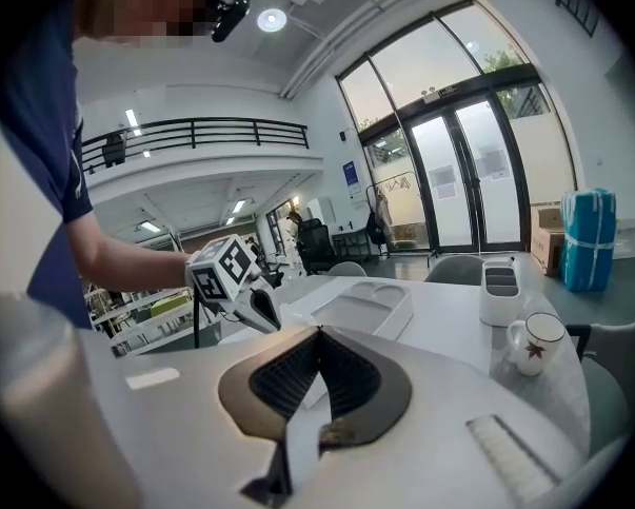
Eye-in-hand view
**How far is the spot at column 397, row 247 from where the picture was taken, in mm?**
Maybe 2967 mm.

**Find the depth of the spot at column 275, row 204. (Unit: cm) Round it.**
Approximately 498 cm.

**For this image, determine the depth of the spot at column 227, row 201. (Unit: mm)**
About 3893 mm from the camera.

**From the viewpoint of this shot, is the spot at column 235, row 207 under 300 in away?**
Yes.

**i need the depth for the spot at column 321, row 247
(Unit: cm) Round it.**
It's roughly 264 cm from the lens.

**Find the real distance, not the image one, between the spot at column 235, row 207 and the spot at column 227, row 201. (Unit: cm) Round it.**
It comes to 28 cm.

